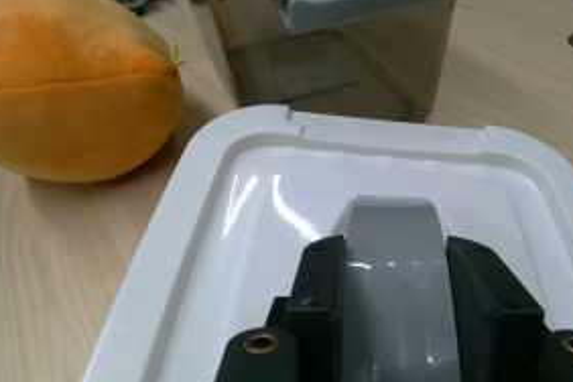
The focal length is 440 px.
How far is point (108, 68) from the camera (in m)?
0.220
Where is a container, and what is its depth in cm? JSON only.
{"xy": [326, 53], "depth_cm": 23.9}
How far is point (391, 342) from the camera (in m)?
0.084
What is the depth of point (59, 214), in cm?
26.0
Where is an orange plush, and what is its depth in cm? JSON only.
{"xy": [51, 82], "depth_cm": 20.8}
